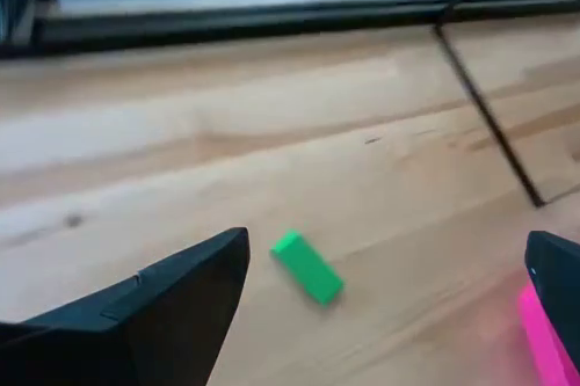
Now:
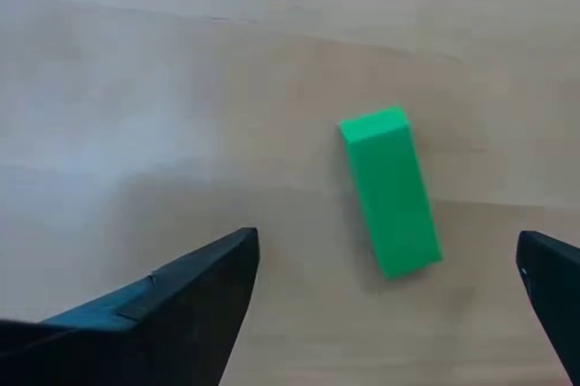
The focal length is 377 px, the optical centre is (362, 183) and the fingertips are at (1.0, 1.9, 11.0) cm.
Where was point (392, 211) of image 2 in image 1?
[310, 271]
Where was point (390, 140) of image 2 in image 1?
[295, 243]
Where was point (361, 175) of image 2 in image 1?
[289, 263]
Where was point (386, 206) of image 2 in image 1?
[306, 271]
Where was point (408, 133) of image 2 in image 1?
[302, 237]
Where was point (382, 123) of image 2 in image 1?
[288, 238]
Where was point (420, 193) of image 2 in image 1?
[319, 260]
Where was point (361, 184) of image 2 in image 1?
[291, 267]
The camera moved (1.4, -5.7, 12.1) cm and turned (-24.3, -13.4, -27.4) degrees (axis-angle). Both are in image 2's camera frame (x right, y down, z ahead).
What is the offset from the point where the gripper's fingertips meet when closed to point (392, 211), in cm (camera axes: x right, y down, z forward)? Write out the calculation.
In image 1: (310, 271)
Lens distortion: small
With the camera's turn undone = (310, 271) rotated by (24.3, 13.4, 27.4) degrees = (400, 101)
Parallax in y = 101 - 211 = -110 px
Pixels from centre = 101 - 183 = -82 px
Depth = (focal length * move down - pixels from centre * move ahead) / parallax = (377 * (-5.7) - (-82) * 12.1) / (-110) = (-2148.9 - (-992.2)) / (-110) = -1156.7 / (-110) = 10.5 cm
Right of the camera = (x - centre x) * depth / focal length = (392 - 362) * 10.5 / 377 = 0.8 cm
Down from the camera = (y - centre y) * depth / focal length = (211 - 183) * 10.5 / 377 = 0.8 cm
From the fingertips = (right, down, depth) - fingertips = (0.8, 0.8, 10.5) - (1.0, 1.9, 11.0) = (-0.2, -1.1, -0.5) cm
Between the fingers? maybe
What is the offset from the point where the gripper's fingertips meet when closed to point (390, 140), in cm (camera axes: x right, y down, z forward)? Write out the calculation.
In image 1: (295, 243)
Lens distortion: small
With the camera's turn undone = (295, 243) rotated by (24.3, 13.4, 27.4) degrees = (400, 68)
Parallax in y = 68 - 140 = -72 px
Pixels from centre = 68 - 183 = -115 px
Depth = (focal length * move down - pixels from centre * move ahead) / parallax = (377 * (-5.7) - (-115) * 12.1) / (-72) = (-2148.9 - (-1391.5)) / (-72) = -757.4 / (-72) = 10.5 cm
Right of the camera = (x - centre x) * depth / focal length = (390 - 362) * 10.5 / 377 = 0.8 cm
Down from the camera = (y - centre y) * depth / focal length = (140 - 183) * 10.5 / 377 = -1.2 cm
From the fingertips = (right, down, depth) - fingertips = (0.8, -1.2, 10.5) - (1.0, 1.9, 11.0) = (-0.2, -3.1, -0.5) cm
Between the fingers? no
